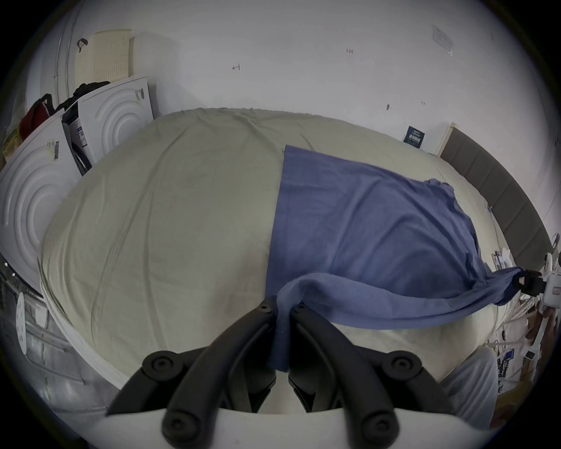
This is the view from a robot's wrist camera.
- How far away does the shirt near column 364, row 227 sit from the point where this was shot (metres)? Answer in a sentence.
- The distance from the camera to the shirt near column 364, row 227 comes out to 0.257 m.
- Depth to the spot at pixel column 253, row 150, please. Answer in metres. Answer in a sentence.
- The z-distance from the camera to the spot at pixel column 253, row 150 is 0.388 m.
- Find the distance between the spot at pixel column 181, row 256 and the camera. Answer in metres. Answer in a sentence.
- The depth of the spot at pixel column 181, row 256 is 0.201 m.
